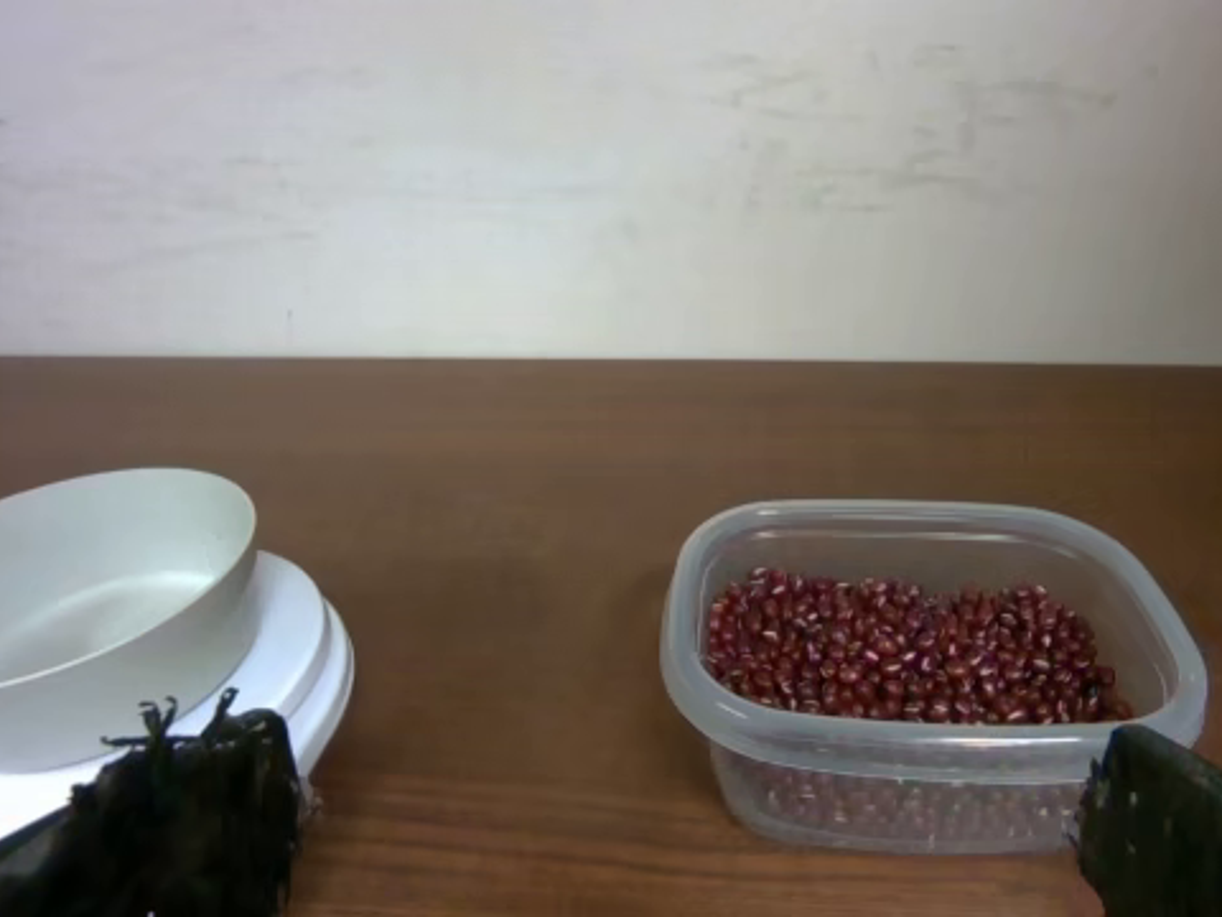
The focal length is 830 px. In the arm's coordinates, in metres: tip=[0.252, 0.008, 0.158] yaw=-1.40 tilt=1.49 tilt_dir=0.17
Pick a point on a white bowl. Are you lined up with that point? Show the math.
White bowl: pixel (75, 615)
Spot straight below the gripper: below the picture
Offset right in the picture ~ -0.244 m
Offset up in the picture ~ 0.176 m
Picture right, in the arm's axes = (cos(yaw), sin(yaw)) = (cos(-1.40), sin(-1.40)) = (0.170, -0.985)
Picture up, in the arm's axes = (-sin(yaw), cos(yaw)) = (0.985, 0.170)
Move = offset right * picture right + offset up * picture up = -0.244 * (0.170, -0.985) + 0.176 * (0.985, 0.170) = (0.132, 0.270) m
Goal = tip + move = (0.252, 0.008) + (0.132, 0.270) = (0.384, 0.278) m
Length of the move = sqrt(0.132**2 + 0.270**2) = 0.301 m
Lined up (within 0.02 m)? 0.301 >= 0.02, so no
